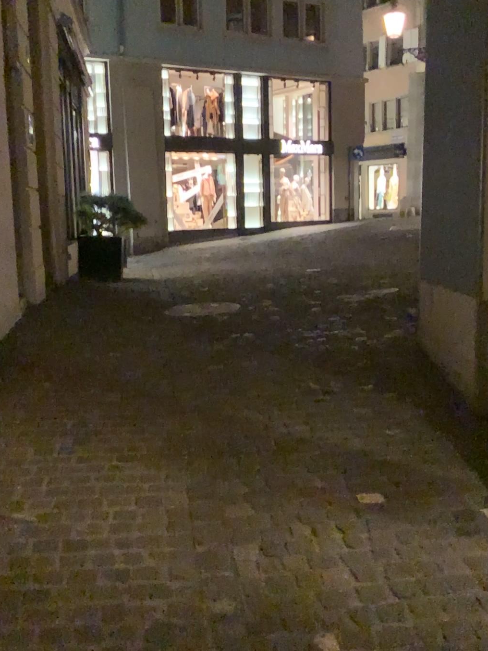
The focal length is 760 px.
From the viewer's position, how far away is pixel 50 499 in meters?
3.10

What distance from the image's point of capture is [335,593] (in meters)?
2.49

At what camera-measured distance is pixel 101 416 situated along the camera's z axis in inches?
157

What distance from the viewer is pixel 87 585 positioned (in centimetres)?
254

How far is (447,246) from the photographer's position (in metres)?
4.52

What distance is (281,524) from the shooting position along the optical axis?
2929mm

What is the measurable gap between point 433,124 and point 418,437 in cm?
197

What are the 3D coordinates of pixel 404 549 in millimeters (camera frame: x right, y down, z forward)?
(562, 786, 2715)

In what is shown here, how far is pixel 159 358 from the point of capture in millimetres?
4994

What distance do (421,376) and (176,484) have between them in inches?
73.8

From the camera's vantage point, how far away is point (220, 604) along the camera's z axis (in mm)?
2456

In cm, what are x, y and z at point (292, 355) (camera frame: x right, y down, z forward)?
(32, 19, 501)

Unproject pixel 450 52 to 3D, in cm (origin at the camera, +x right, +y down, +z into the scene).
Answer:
(119, -157, 429)

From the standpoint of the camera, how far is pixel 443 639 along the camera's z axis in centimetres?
225
